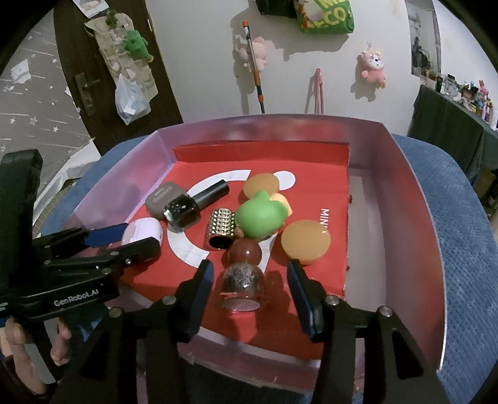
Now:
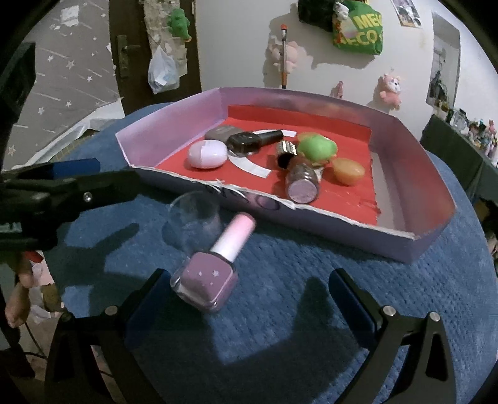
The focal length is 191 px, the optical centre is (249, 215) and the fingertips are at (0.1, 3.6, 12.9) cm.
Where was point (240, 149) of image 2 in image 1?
[176, 223]
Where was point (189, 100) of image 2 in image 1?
[129, 155]
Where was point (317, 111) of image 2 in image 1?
[279, 134]
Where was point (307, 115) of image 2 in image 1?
[266, 143]
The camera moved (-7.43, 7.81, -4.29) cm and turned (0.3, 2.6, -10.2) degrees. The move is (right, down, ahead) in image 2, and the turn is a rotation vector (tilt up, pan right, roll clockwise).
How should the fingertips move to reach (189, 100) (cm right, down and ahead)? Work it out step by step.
Same point in image 1: (129, 155)
Lens distortion: too large to triangulate
Depth by eye ~ 24.8 cm
Right of the camera ~ -9.4 cm
Down from the camera ~ -18.1 cm
From the fingertips = (right, down, depth) - fingertips = (-9.4, -18.1, 24.8) - (0.1, 3.6, 12.9) = (-9.5, -21.7, 11.9) cm
Between the fingers? no
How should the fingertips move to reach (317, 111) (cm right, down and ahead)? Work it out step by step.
Same point in image 1: (279, 134)
Lens distortion: too large to triangulate
Depth by eye ~ 25.9 cm
Right of the camera ~ 11.0 cm
Down from the camera ~ -16.8 cm
From the fingertips = (right, down, depth) - fingertips = (11.0, -16.8, 25.9) - (0.1, 3.6, 12.9) = (10.9, -20.4, 13.0) cm
Between the fingers? no
